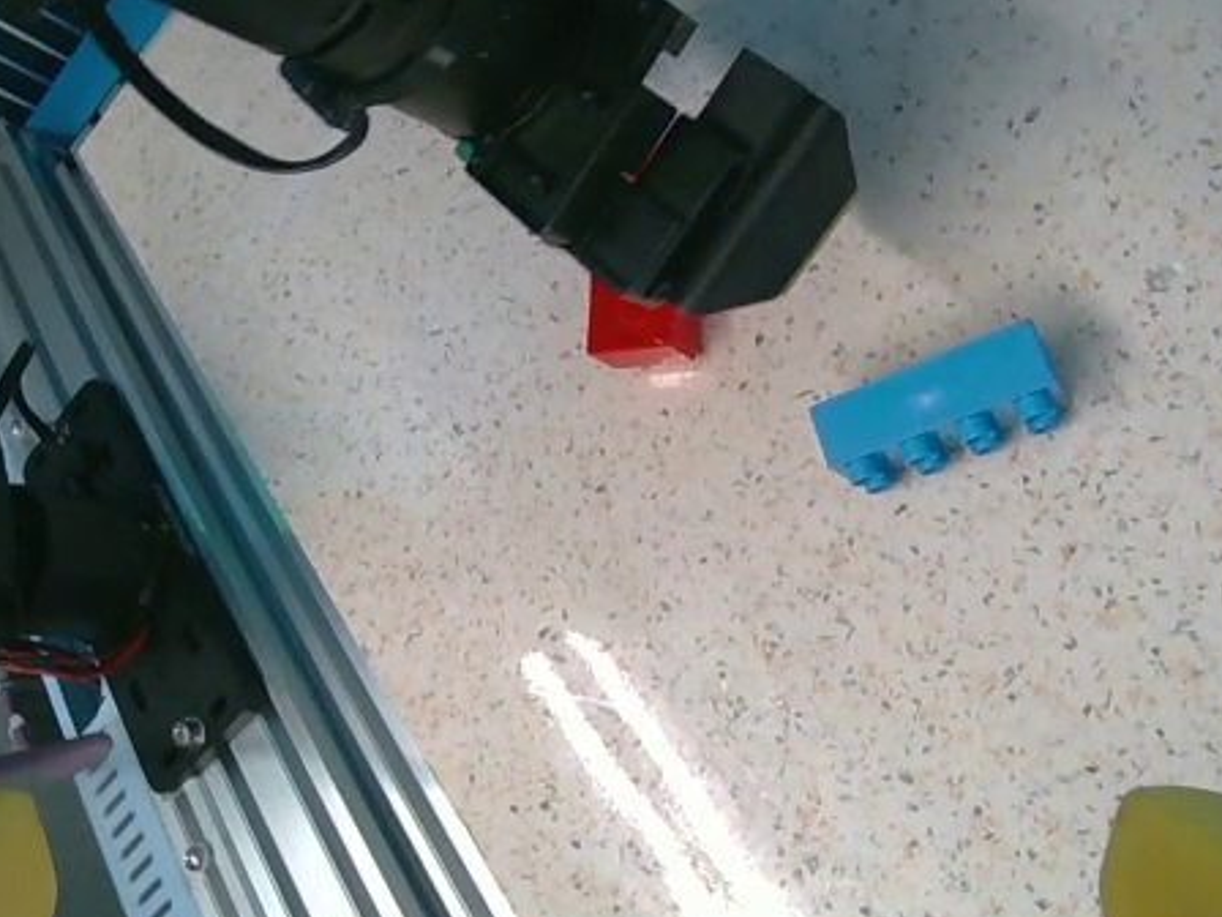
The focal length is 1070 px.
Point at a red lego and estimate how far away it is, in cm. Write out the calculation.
Pixel: (636, 337)
Endpoints: (591, 319), (697, 355)
Span in pixels = √((697 - 591)² + (355 - 319)²) = 112 px
Real span ≈ 3.7 cm
Depth = focal length · real span / span in pixels = 1070 · 3.7 / 112 = 35.3 cm
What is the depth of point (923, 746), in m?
0.302
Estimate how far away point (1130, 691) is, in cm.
27.8
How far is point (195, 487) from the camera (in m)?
0.482
